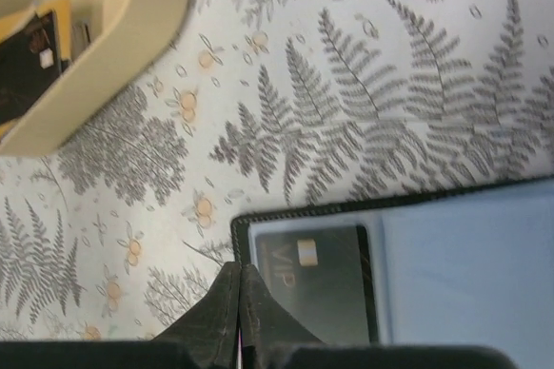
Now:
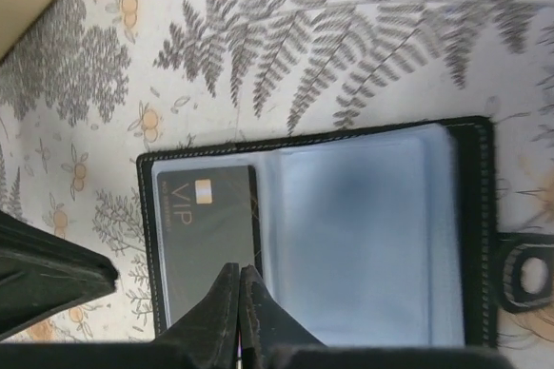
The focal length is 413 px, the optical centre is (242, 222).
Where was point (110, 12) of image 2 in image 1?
[170, 107]
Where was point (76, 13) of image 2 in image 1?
[138, 105]
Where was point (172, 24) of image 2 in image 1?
[228, 122]
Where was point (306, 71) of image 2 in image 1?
[358, 178]
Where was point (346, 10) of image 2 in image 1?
[397, 125]
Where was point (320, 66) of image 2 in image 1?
[371, 174]
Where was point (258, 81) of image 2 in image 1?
[311, 182]
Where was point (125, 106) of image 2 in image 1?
[180, 192]
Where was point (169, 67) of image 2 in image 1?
[225, 161]
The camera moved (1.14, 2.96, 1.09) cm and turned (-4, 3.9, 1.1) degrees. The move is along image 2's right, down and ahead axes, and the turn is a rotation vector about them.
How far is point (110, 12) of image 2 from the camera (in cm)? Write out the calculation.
In image 1: (170, 107)
Lens distortion: small
Corrected for the turn = (170, 107) rotated by (4, -3.9, -1.1) degrees = (136, 75)
Disparity in y = 75 - 12 = 63 px
Pixels from centre = 75 - 222 = -147 px
Depth = (focal length · move down - pixels from centre · move ahead) / disparity = (413 · 2.96 - (-147) · 1.09) / 63 = (1222.48 - (-160.23)) / 63 = 1382.71 / 63 = 21.9 cm
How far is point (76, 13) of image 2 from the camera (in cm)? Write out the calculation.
In image 1: (138, 105)
Lens distortion: small
Corrected for the turn = (138, 105) rotated by (4, -3.9, -1.1) degrees = (102, 73)
Disparity in y = 73 - 13 = 60 px
Pixels from centre = 73 - 222 = -149 px
Depth = (focal length · move down - pixels from centre · move ahead) / disparity = (413 · 2.96 - (-149) · 1.09) / 60 = (1222.48 - (-162.41)) / 60 = 1384.89 / 60 = 23.1 cm
